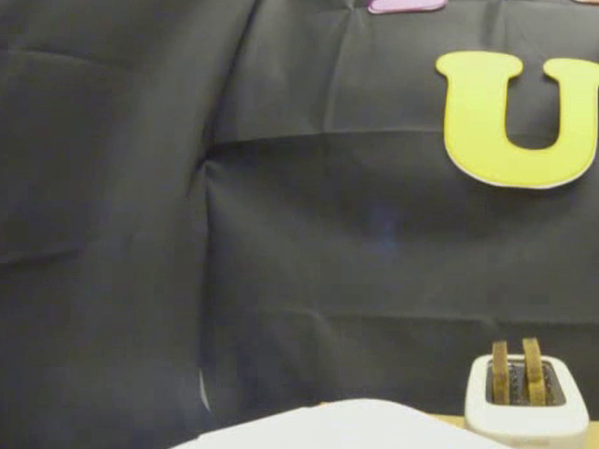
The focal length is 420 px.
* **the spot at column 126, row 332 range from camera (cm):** 78.1
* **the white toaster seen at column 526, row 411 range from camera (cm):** 30.6
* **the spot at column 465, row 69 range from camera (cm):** 74.4
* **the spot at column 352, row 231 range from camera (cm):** 80.2
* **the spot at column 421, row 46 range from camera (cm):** 79.8
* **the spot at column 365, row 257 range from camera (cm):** 78.7
